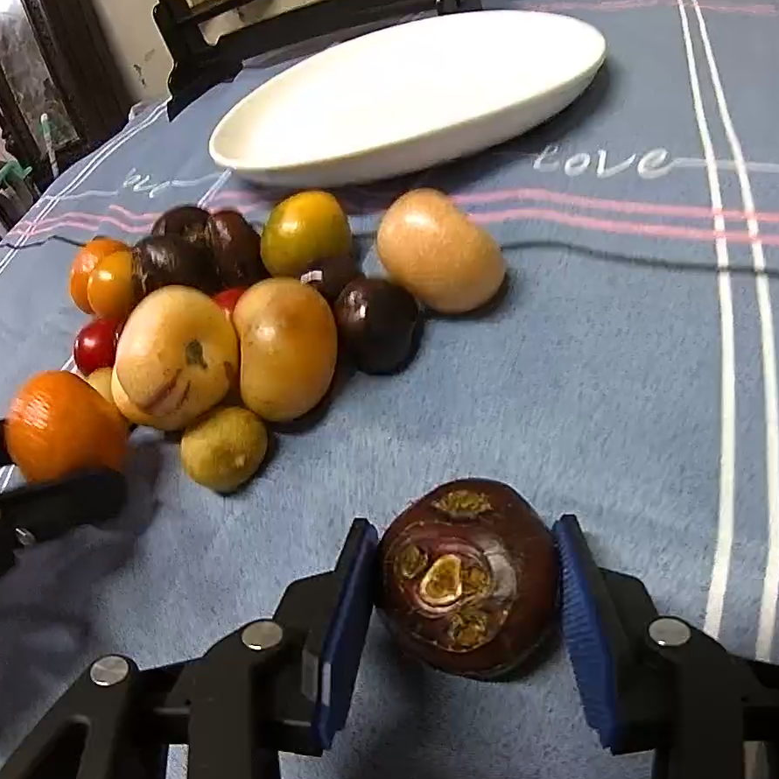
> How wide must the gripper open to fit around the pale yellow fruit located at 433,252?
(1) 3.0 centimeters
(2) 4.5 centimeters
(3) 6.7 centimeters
(1)
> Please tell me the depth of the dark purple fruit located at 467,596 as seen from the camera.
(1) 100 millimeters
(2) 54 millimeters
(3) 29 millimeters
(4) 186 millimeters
(1)
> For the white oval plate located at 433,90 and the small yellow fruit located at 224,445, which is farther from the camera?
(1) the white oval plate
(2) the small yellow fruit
(1)
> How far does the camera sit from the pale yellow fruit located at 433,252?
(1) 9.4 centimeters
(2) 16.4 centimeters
(2)
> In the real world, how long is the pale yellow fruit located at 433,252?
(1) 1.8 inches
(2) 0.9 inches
(1)
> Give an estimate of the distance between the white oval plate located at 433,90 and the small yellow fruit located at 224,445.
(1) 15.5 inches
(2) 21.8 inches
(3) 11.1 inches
(3)
